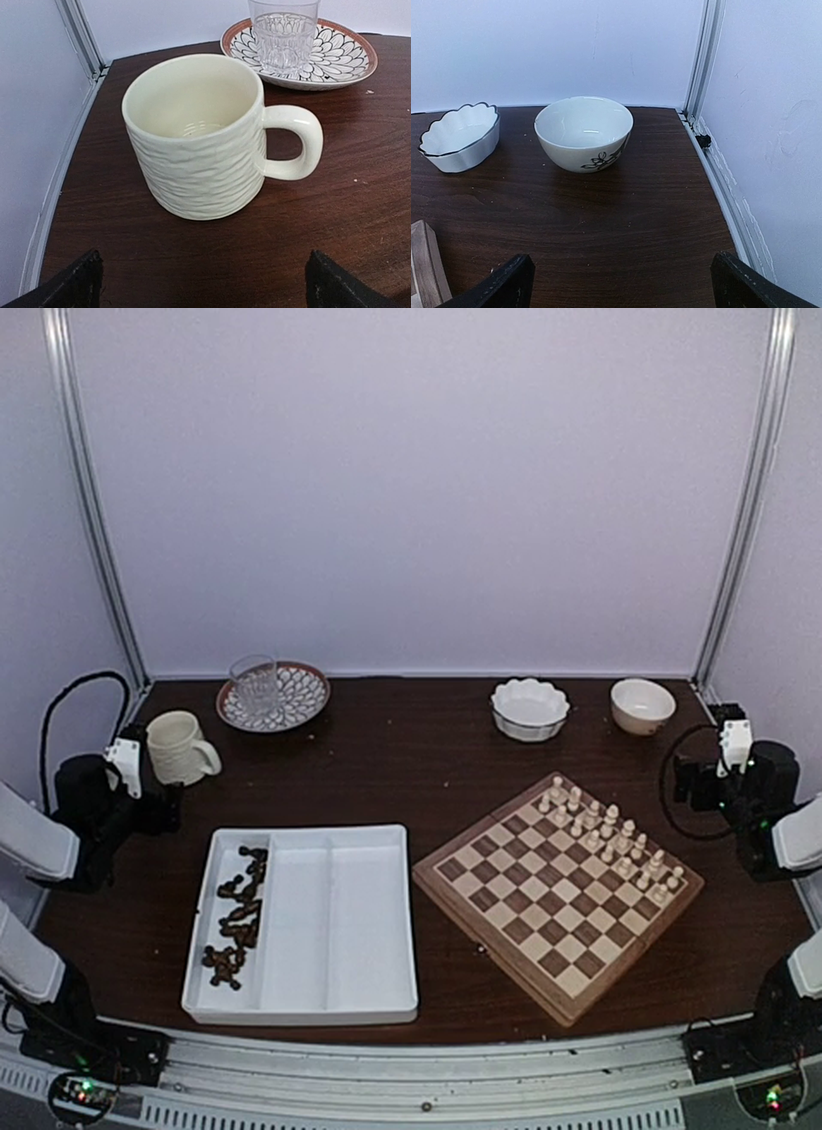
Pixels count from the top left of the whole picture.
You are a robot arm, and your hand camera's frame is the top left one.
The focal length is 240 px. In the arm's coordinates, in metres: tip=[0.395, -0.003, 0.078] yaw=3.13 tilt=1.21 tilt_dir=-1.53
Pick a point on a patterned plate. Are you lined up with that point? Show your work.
Patterned plate: at (341, 50)
Going straight down, the gripper lands at: (218, 292)
Gap right in the image ≈ 0.192 m
Gap up in the image ≈ 0.273 m
Image right, in the arm's axes = (cos(yaw), sin(yaw)) = (cos(3.13), sin(3.13)) = (-1.000, 0.012)
Image up, in the arm's axes = (-sin(yaw), cos(yaw)) = (-0.012, -1.000)
Move = gap right · image right + gap up · image up = 0.192 · (-1.000, 0.012) + 0.273 · (-0.012, -1.000) = (-0.195, -0.271) m
Goal = tip + move = (0.395, -0.003) + (-0.195, -0.271) = (0.200, -0.274) m
Length of the move = √((-0.195)² + (-0.271)²) = 0.334 m
Lined up (within 0.02 m)? 0.334 ≥ 0.02, so no
